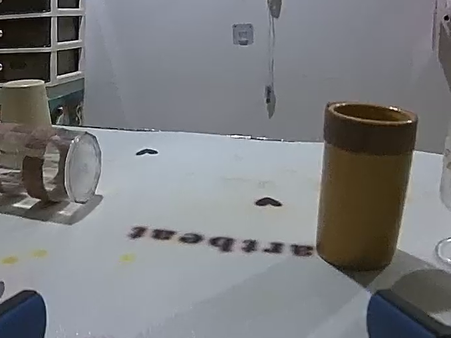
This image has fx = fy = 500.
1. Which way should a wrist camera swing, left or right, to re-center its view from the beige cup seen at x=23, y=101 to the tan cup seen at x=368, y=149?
right
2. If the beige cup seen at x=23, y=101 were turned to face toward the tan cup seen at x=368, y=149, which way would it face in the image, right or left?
right
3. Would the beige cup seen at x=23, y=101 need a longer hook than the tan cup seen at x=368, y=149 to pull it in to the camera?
yes
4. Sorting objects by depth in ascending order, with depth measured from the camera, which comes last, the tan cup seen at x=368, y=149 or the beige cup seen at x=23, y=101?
the beige cup
